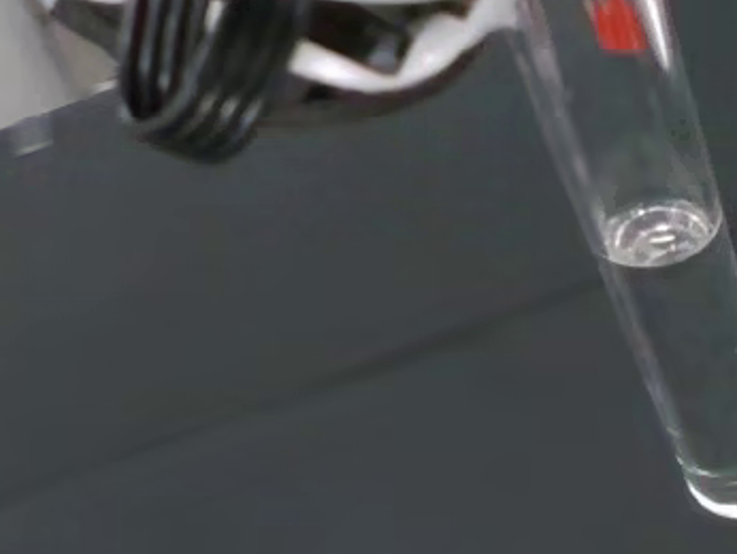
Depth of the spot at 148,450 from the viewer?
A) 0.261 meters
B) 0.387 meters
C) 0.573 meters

C

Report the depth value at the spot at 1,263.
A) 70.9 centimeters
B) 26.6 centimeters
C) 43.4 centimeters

A

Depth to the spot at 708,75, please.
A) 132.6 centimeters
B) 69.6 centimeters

B

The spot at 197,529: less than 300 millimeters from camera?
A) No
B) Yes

A

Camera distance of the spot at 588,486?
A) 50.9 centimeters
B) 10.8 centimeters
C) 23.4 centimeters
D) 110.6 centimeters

A

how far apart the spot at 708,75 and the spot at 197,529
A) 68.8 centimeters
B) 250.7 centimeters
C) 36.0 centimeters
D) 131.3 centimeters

C

